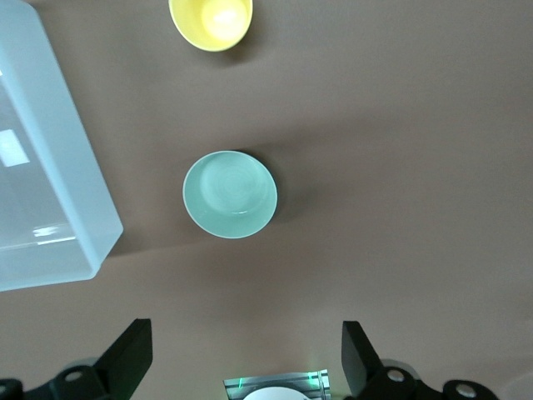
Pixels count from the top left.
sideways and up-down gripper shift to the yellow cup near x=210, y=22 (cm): left 5.7, then up 25.1
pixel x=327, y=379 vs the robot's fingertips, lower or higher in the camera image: lower
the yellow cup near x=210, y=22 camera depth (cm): 36.7
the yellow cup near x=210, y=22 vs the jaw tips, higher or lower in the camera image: higher
